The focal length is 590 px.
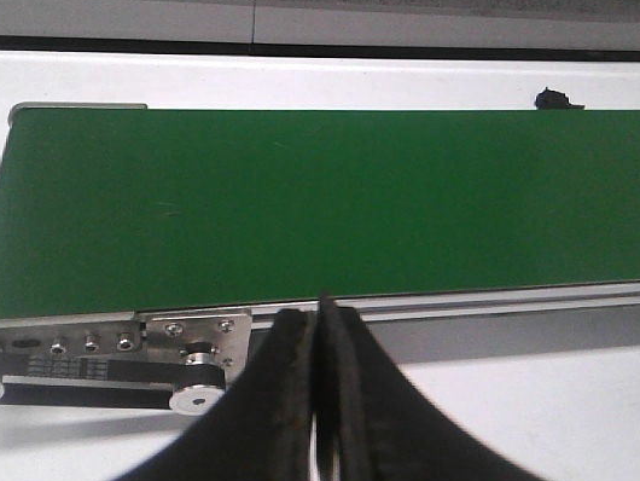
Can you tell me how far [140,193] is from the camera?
0.324 m

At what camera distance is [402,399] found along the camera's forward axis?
0.085m

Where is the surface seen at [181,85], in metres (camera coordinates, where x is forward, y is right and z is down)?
(0.501, -0.118, -0.133)

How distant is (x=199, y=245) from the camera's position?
0.306 meters

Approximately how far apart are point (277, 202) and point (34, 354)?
142 mm

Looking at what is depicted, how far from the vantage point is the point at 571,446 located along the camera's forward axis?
33.7cm

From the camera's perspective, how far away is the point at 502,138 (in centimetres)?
39.8

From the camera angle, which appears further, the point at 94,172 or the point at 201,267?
the point at 94,172

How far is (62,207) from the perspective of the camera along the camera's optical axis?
311mm

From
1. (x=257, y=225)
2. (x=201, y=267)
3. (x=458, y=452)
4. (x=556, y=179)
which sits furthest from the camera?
(x=556, y=179)

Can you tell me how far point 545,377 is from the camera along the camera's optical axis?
362 mm

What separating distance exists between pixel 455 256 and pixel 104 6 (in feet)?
1.199

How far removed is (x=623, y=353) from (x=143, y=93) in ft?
1.322

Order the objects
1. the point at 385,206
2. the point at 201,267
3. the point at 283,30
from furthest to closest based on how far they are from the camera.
the point at 283,30 → the point at 385,206 → the point at 201,267

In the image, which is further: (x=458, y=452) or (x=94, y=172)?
(x=94, y=172)

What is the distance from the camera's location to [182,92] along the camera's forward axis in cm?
49.5

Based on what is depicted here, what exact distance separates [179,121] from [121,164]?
0.051m

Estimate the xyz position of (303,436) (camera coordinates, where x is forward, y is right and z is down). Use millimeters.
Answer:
(80, -2, 26)

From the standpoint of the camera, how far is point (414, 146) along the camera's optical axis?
0.380 meters

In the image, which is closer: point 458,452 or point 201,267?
point 458,452

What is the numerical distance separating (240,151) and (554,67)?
15.56 inches

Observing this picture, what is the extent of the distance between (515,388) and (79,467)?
0.240 m

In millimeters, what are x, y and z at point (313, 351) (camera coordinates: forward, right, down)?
(110, -1, 20)
